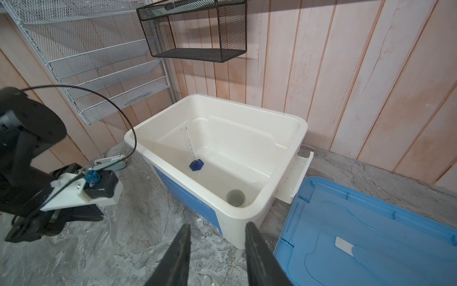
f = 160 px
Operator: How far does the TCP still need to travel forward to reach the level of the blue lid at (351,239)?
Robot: Roughly 0.122 metres ahead of the tips.
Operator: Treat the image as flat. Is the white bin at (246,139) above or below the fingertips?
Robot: The white bin at (246,139) appears above the fingertips in the image.
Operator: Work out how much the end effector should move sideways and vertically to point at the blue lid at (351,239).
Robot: Correction is 0.252 metres right and 0.200 metres down.
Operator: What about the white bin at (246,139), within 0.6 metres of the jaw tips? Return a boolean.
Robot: True
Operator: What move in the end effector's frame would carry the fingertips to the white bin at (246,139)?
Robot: It's 0.082 metres right, 0.101 metres down and 0.315 metres forward in the gripper's frame.
